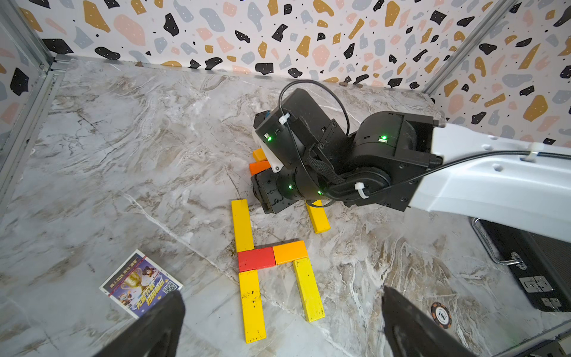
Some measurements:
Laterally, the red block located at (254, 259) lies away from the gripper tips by 45 millimetres to the left.
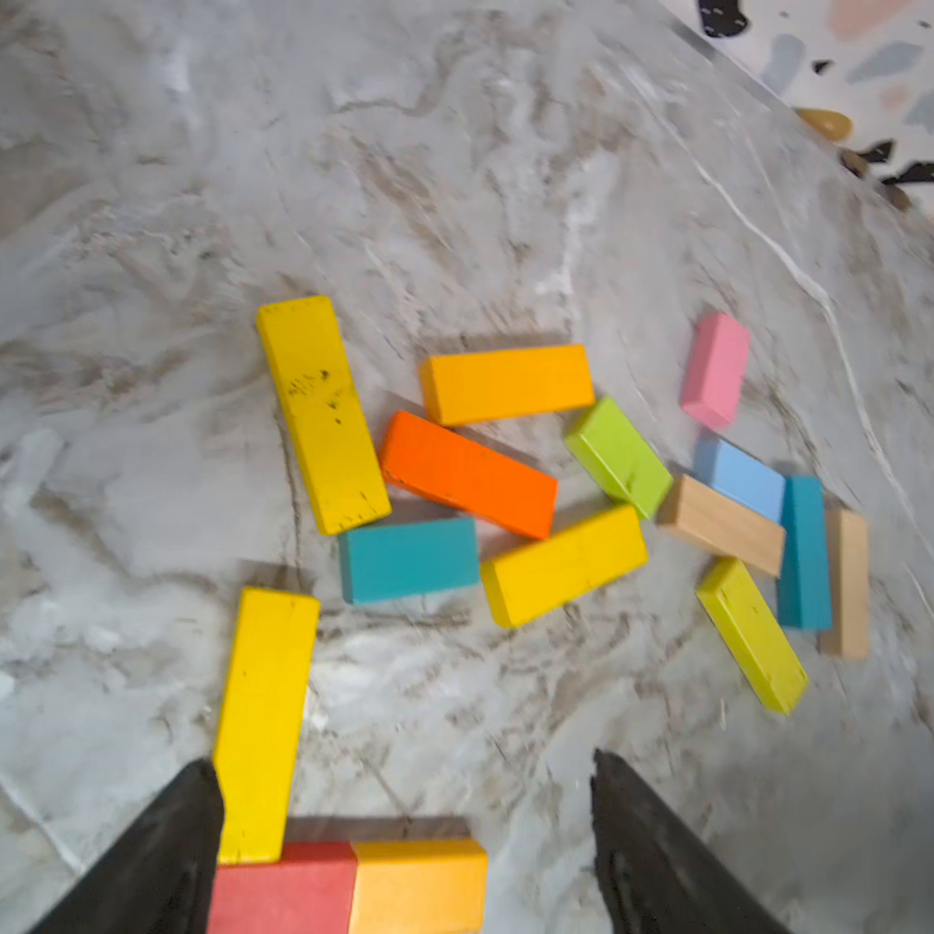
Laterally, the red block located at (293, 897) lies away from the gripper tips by 42 millimetres to the left.
